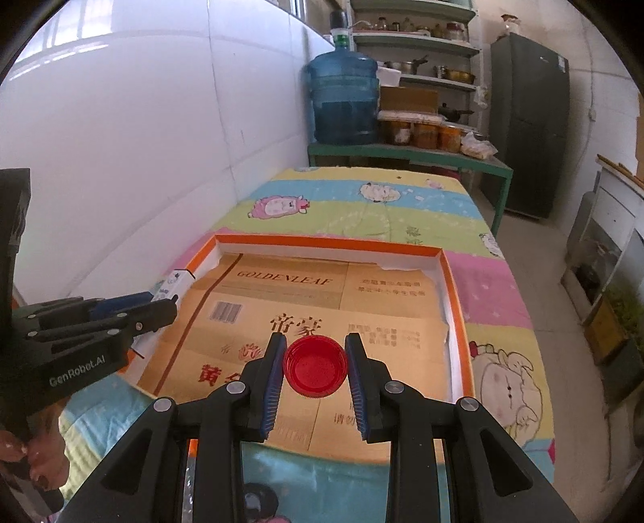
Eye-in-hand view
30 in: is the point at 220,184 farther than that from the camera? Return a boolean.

False

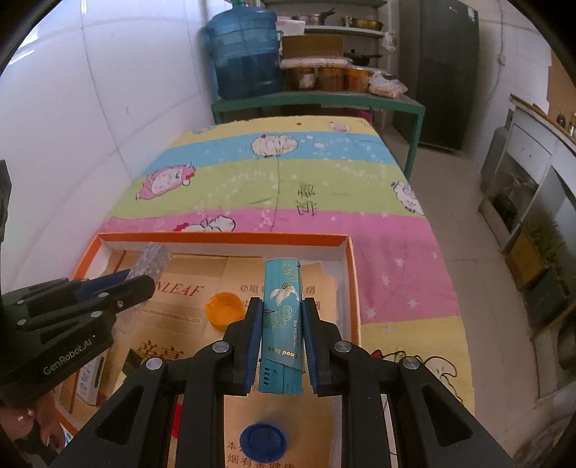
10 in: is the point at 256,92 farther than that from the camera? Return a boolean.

True

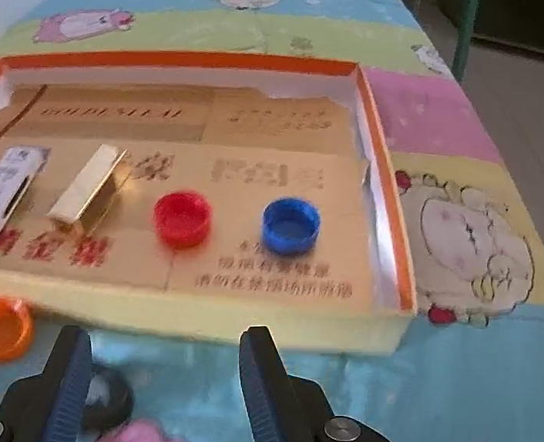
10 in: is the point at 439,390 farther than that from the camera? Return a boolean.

False

